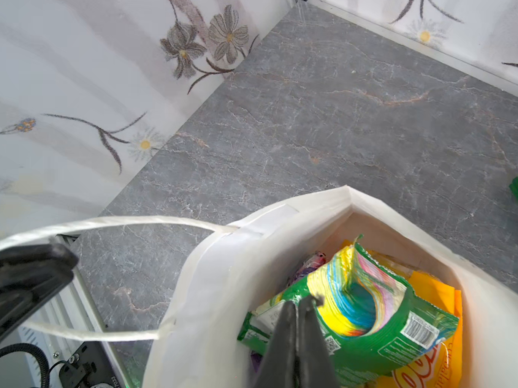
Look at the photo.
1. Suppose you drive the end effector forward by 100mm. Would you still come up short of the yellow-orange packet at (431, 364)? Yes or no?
No.
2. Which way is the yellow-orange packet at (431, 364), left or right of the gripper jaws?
Right.
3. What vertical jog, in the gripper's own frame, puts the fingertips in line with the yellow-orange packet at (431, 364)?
160mm down.
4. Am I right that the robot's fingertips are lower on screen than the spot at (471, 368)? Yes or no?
No.
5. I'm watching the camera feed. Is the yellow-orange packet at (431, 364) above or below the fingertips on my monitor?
Below.
